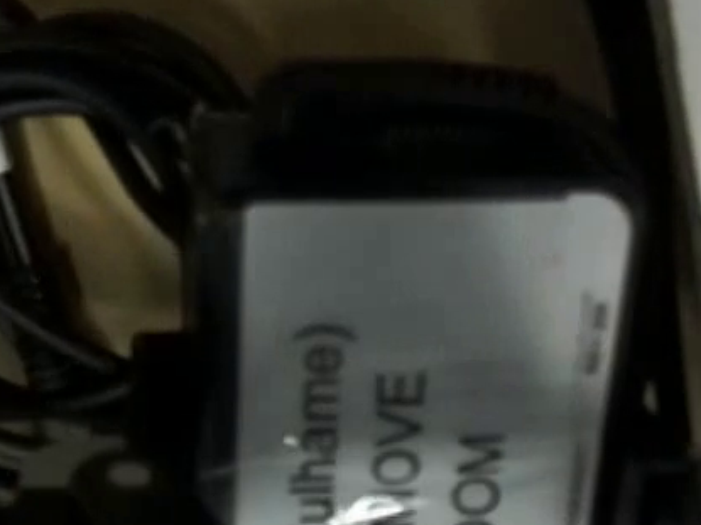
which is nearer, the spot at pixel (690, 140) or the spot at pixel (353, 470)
spot at pixel (353, 470)
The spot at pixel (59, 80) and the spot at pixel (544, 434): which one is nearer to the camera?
spot at pixel (544, 434)
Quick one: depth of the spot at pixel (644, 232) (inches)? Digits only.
5.3
